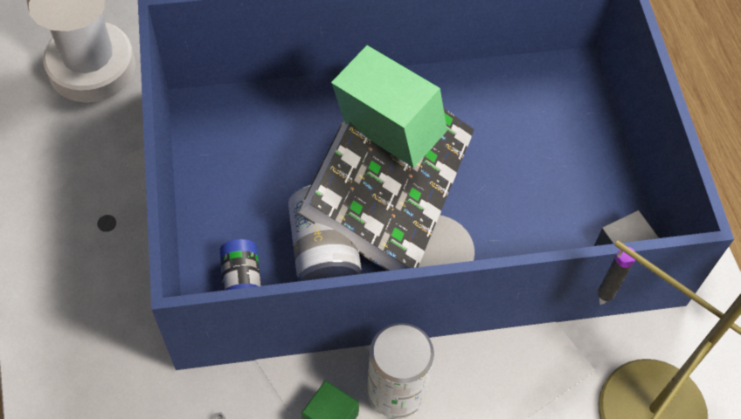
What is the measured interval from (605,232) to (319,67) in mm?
430

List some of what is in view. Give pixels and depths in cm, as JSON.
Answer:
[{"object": "can", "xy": [399, 370], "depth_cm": 104.3}, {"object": "marker", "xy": [614, 277], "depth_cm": 100.1}]

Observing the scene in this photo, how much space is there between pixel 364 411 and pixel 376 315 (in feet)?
0.380

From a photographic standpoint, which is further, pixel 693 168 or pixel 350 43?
pixel 350 43

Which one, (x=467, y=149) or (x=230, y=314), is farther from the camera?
(x=467, y=149)

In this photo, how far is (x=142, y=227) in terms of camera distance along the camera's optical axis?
1.255m

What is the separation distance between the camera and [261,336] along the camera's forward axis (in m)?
1.118

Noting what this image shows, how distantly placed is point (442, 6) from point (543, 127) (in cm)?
20.5

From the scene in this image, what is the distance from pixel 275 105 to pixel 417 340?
429 mm

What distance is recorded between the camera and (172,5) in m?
1.214

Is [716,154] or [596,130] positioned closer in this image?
[596,130]

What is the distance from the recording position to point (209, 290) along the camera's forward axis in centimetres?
121.3

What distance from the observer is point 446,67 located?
1.382 metres

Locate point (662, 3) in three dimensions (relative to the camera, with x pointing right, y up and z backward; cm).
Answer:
(73.8, 51.9, -261.0)

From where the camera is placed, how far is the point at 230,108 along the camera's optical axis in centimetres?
134.0

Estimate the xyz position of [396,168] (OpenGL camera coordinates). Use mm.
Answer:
(30, 48, -1213)

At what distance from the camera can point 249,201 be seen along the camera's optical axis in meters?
1.274

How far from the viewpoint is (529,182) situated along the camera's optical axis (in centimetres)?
129.7
